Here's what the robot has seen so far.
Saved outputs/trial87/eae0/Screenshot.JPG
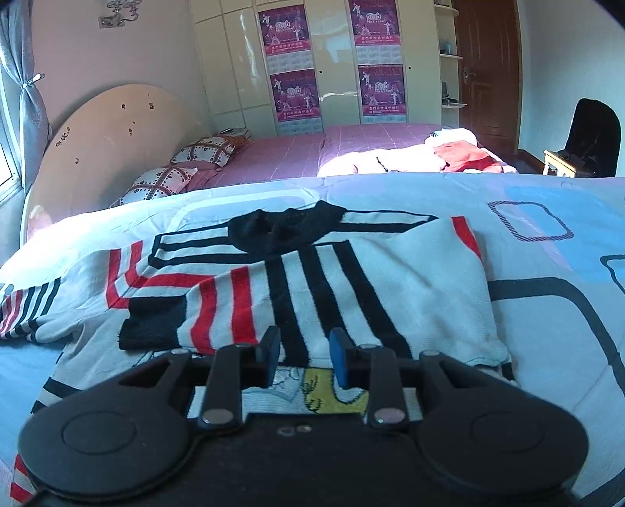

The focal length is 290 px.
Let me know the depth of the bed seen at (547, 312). 209 millimetres
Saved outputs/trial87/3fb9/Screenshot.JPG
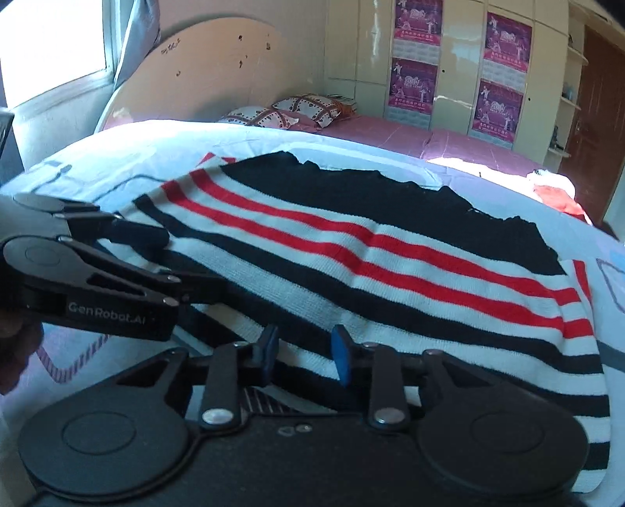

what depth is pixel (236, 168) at 314 millimetres
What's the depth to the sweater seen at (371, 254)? 212 millimetres
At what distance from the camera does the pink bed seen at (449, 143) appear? 1402 millimetres
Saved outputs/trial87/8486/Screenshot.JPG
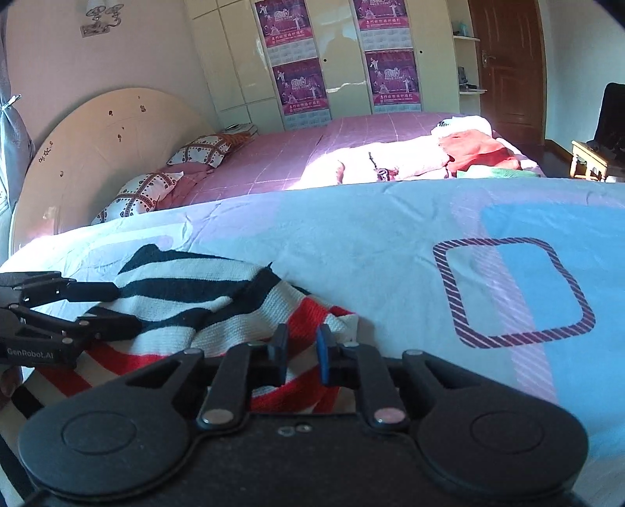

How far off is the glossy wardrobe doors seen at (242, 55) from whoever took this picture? 1927 millimetres
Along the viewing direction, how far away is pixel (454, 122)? 1120 millimetres
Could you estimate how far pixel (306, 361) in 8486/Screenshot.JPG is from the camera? 129 millimetres
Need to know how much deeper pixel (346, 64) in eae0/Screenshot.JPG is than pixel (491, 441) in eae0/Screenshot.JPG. 1978 millimetres
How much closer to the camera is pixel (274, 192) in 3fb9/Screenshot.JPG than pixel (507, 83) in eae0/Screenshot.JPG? 1897 millimetres
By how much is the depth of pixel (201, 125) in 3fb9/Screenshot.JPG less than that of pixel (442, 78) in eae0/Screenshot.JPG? 1744 millimetres
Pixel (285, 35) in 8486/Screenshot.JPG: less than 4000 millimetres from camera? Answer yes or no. yes
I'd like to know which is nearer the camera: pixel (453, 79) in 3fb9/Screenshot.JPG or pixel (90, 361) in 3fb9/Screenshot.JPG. pixel (90, 361) in 3fb9/Screenshot.JPG
